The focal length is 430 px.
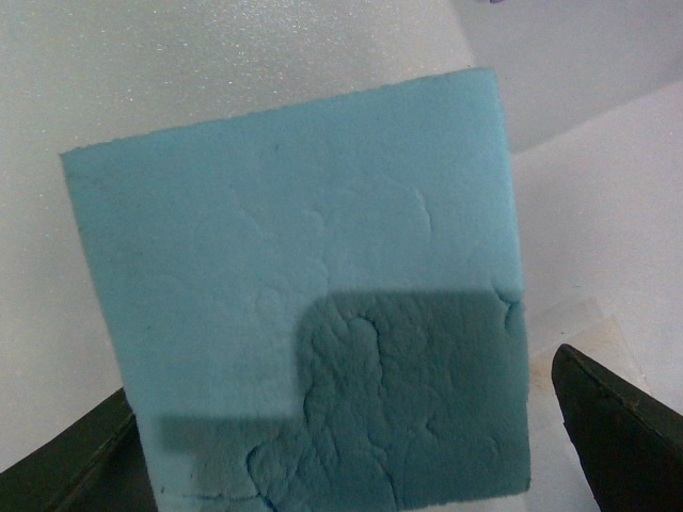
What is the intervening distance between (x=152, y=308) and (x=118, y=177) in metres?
0.02

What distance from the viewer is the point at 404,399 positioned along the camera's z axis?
65 mm

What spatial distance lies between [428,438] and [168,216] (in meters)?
0.05

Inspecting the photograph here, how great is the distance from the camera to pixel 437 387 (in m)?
0.07

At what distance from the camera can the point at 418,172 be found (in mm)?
61

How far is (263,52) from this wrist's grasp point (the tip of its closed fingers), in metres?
0.09

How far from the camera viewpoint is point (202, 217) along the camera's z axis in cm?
6.2

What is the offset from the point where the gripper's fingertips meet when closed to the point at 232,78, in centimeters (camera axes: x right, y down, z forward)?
(-3.8, -7.2, 1.5)

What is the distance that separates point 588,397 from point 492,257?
46 millimetres

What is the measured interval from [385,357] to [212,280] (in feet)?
0.09

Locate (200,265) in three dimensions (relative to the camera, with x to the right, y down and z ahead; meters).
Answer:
(-0.021, 0.001, 0.062)

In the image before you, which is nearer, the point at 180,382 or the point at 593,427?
the point at 180,382

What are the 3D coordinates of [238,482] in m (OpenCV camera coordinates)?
(-0.016, 0.035, 0.066)

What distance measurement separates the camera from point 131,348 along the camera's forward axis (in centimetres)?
6.3

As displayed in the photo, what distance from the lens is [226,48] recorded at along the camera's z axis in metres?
0.12

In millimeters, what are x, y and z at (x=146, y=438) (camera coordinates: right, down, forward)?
(-30, 28, 65)

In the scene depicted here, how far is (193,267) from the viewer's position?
0.204 ft

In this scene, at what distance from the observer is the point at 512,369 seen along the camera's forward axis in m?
0.07

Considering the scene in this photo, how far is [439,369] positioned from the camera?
0.213 ft

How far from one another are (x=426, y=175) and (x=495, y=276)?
0.02m

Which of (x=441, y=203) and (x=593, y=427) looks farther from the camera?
(x=593, y=427)

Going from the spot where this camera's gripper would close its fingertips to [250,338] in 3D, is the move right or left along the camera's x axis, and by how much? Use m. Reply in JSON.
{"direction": "left", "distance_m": 0.021}

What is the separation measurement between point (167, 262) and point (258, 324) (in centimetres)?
1.6
